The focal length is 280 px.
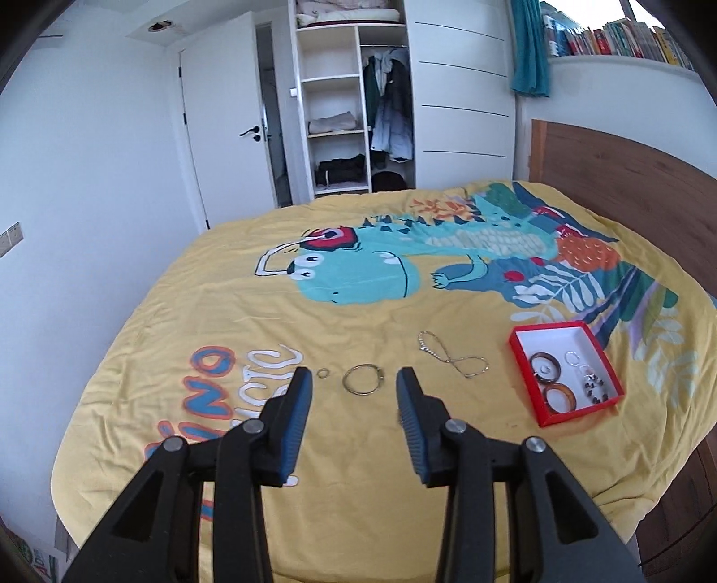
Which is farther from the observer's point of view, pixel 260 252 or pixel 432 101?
pixel 432 101

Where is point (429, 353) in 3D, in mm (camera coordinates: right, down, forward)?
(141, 95, 498)

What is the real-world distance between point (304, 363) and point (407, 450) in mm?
247

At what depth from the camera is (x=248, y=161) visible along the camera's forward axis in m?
1.687

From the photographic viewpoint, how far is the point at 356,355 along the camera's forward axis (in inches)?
20.02

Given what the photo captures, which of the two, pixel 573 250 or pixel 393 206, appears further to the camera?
pixel 393 206

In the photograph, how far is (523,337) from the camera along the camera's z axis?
482 mm

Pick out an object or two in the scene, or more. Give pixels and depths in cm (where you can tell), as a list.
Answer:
- bedspread (358, 314): 59.8 cm
- thin chain (450, 361)
- box (582, 361): 41.6 cm

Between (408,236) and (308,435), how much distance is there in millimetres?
713

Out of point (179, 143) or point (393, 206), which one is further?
point (179, 143)

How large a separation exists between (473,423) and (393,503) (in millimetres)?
176

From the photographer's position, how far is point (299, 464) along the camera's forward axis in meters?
0.334

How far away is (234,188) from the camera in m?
1.860

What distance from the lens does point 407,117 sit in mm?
1377

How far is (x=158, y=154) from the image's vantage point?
1.474 meters

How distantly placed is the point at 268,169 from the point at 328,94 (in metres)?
0.733

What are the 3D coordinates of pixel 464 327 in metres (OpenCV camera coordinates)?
(0.226, 0.051, 0.539)

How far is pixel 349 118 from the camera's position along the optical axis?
1498mm
